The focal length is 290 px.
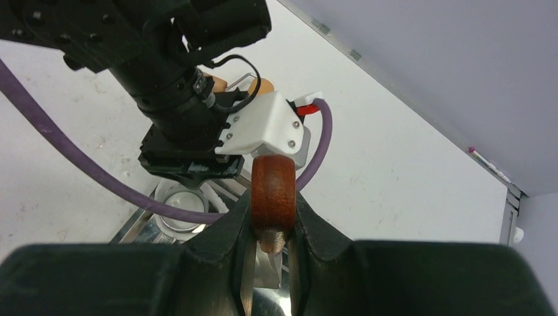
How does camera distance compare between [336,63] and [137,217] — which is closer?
[137,217]

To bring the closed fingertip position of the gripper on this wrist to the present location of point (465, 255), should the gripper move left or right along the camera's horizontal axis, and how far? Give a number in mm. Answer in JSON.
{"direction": "right", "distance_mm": 25}

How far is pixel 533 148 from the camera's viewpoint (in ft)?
1.909

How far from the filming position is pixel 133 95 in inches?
8.35

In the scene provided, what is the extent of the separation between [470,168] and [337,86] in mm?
350

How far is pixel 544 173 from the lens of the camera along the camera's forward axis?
610 mm

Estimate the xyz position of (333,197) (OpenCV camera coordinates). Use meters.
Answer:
(0.096, 0.067, 0.479)

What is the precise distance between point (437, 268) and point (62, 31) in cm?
17.1

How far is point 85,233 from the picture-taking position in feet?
1.131

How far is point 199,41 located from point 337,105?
0.398 meters

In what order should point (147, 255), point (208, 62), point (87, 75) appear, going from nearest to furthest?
point (147, 255)
point (208, 62)
point (87, 75)

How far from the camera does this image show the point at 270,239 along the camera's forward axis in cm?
11.4

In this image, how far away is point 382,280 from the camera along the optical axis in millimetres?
31

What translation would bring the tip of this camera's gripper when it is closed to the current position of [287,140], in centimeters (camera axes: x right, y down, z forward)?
(1.1, -3.2, 7.6)

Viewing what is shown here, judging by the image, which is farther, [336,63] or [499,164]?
[499,164]

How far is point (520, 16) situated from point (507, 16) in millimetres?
15

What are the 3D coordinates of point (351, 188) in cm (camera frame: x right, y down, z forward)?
(13.0, 5.4, 49.6)

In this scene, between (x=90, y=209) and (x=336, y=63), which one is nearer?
(x=90, y=209)

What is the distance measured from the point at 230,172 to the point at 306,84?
0.341 m

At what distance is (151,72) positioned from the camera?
19.5 centimetres

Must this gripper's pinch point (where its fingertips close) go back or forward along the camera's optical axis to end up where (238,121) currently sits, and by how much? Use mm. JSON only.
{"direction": "forward", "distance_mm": 98}

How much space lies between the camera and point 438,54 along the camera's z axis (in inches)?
21.61

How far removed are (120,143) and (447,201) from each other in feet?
1.941

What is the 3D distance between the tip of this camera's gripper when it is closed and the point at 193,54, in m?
0.117

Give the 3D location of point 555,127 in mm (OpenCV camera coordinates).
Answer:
(523, -57, 530)

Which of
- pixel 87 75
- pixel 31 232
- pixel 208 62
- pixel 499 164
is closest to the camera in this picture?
pixel 208 62

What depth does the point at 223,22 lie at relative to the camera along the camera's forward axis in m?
0.188
